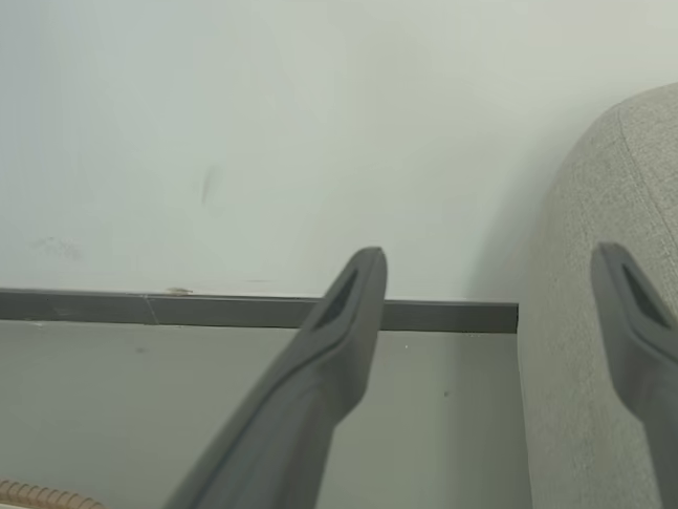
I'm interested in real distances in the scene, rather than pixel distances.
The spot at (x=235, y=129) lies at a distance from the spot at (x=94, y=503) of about 27.1 cm.
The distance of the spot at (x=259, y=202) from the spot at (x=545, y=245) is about 26.9 cm.
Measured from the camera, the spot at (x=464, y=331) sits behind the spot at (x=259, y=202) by 7.9 cm.
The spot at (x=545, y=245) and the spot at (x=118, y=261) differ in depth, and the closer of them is the spot at (x=545, y=245).
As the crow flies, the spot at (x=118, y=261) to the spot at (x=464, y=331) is 36.6 cm.
